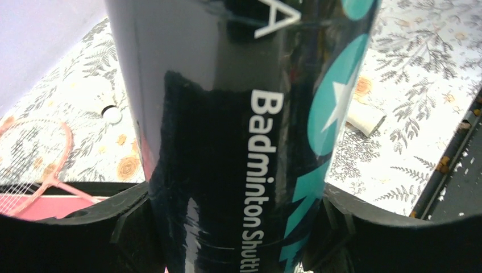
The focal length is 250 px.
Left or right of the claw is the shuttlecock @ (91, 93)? left
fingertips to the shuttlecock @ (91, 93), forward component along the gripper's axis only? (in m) approximately 0.287 m
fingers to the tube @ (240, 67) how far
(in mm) approximately 105 mm
